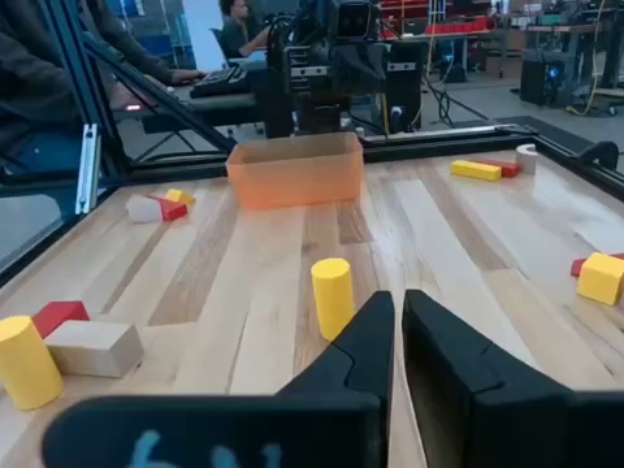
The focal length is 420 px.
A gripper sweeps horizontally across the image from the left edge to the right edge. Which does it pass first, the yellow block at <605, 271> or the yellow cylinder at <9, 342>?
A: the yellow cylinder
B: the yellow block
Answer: A
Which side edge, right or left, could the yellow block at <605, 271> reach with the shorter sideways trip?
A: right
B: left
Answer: A
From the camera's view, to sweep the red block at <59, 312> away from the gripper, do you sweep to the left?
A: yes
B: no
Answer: A
